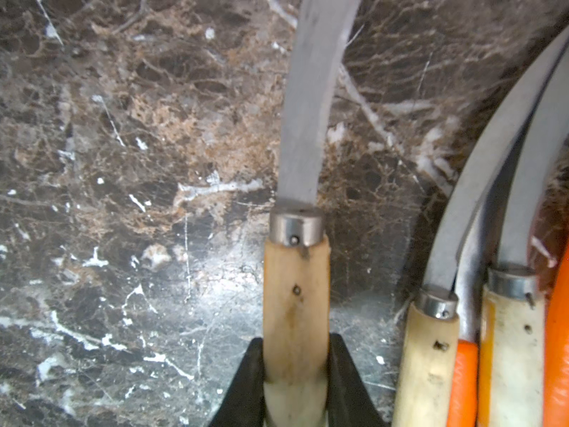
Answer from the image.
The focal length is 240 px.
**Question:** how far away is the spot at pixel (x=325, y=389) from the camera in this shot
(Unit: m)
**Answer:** 0.076 m or so.

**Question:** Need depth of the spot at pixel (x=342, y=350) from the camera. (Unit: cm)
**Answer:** 8.1 cm from the camera.

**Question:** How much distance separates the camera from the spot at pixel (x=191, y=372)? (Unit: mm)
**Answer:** Roughly 144 mm.

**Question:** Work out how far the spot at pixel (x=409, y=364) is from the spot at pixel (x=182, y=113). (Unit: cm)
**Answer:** My estimate is 14.8 cm.

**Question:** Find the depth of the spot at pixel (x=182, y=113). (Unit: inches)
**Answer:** It's 4.5 in away.

